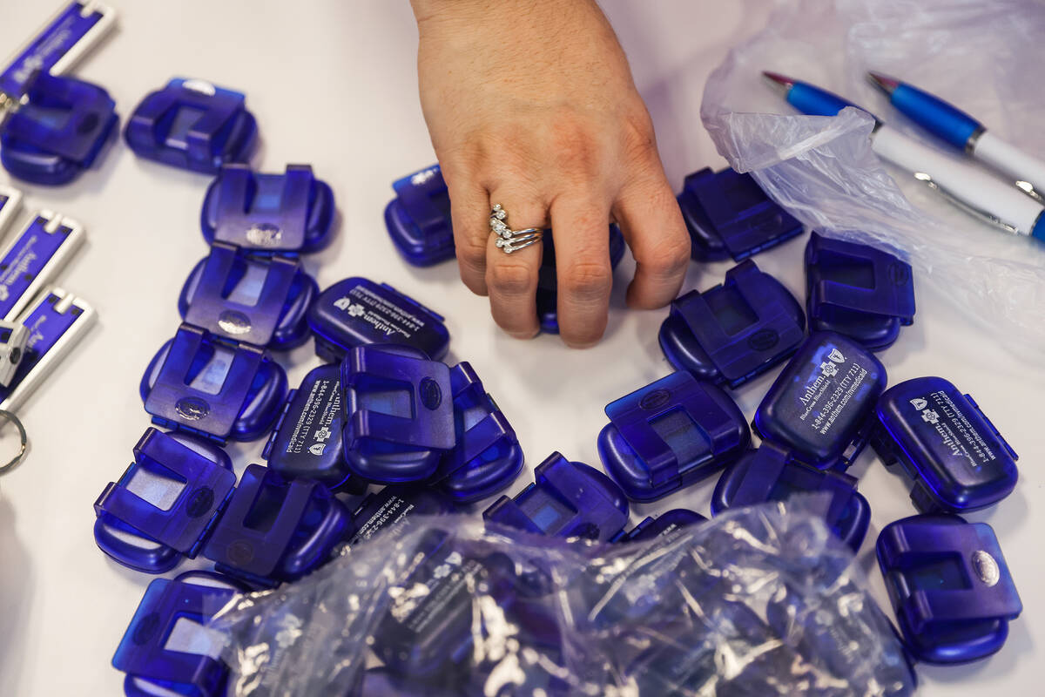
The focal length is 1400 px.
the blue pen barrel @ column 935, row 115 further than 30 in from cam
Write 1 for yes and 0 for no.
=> 0
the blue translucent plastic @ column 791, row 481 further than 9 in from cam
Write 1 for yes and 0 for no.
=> 1
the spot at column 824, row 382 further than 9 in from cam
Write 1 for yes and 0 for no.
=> 1
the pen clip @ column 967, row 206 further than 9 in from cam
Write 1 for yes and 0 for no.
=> 1
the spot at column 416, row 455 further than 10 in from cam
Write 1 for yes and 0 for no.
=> 1
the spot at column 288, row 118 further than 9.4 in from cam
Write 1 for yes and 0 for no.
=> 1
